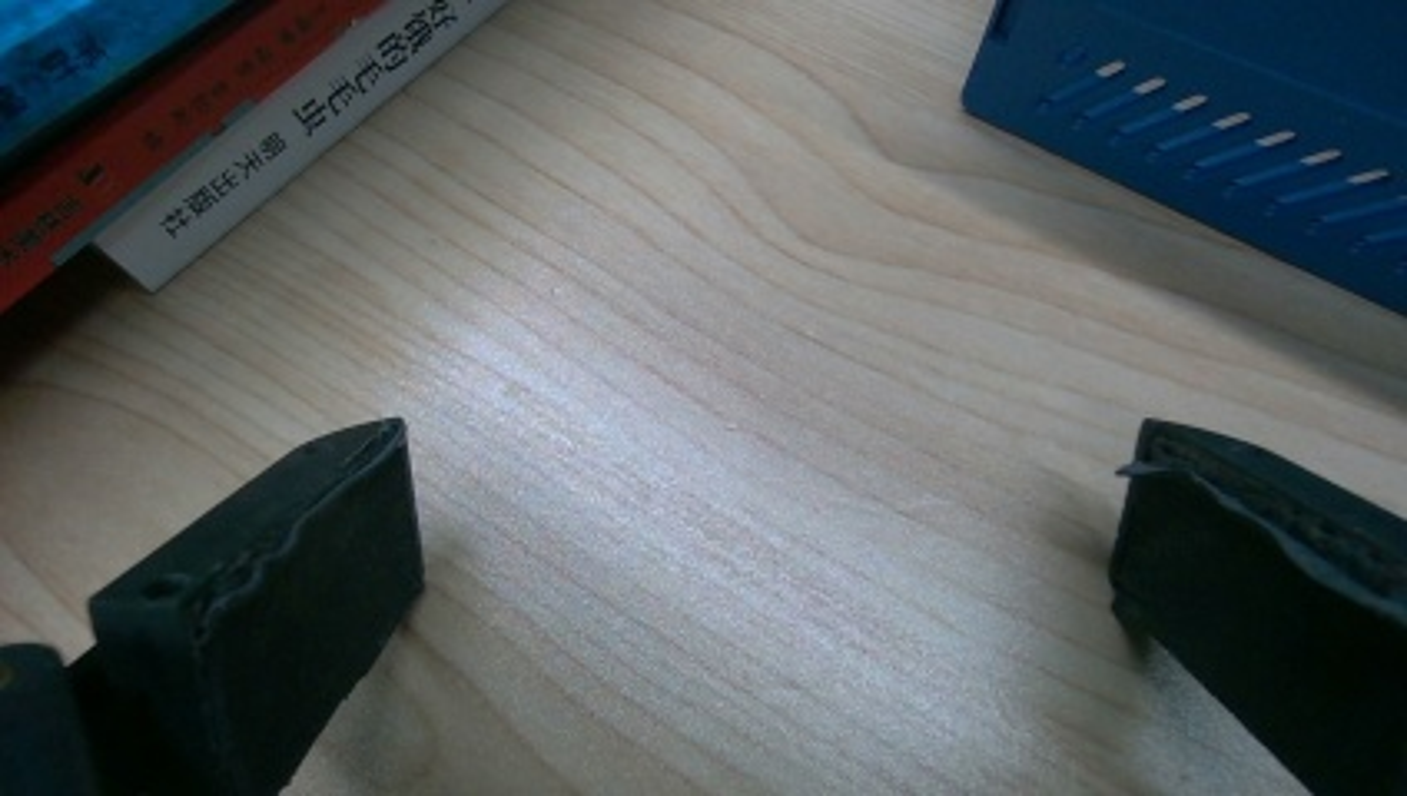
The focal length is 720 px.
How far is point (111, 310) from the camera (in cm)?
11.6
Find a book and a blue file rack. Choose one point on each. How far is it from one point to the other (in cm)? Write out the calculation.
Book: pixel (220, 184), depth ≈ 11.7 cm
Blue file rack: pixel (1222, 101), depth ≈ 10.7 cm
Gap in the image plane ≈ 15.7 cm
Depth gap = 11.7 - 10.7 = 1.0 cm
Total distance = √(gap in the image plane² + depth gap²) = √(15.7² + 1.0²) = 15.7 cm
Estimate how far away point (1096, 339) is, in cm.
11.3
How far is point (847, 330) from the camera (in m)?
0.114
